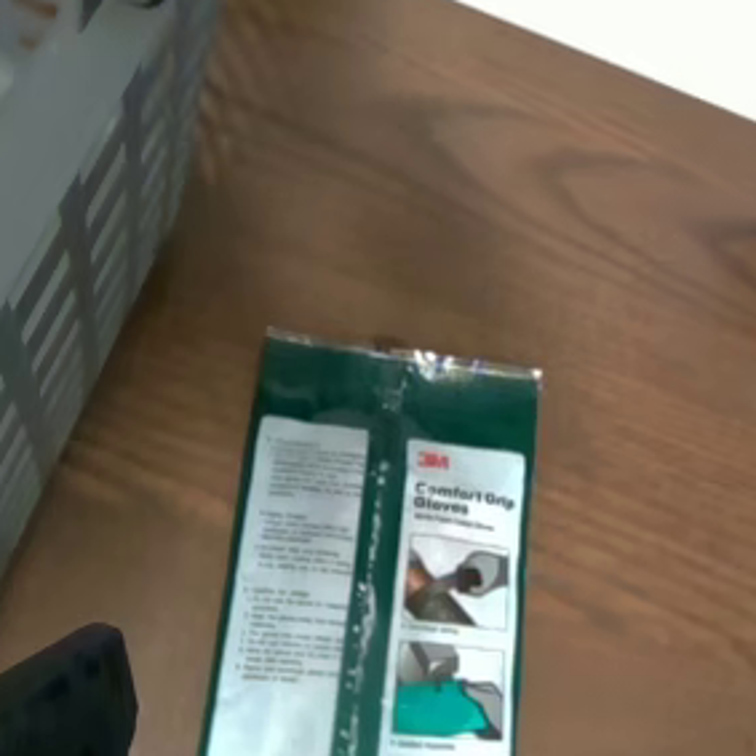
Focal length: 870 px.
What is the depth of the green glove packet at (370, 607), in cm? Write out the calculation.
Actual span: about 13.9 cm
Edge pixels: (227, 588), (523, 629)
Span in pixels = sqrt((523 - 227)^2 + (629 - 588)^2) = 299 px
Depth = focal length * actual span / span in pixels = 870 * 13.9 / 299 = 40.4 cm
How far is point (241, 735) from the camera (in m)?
0.366
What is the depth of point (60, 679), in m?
0.082
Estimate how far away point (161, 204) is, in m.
0.365
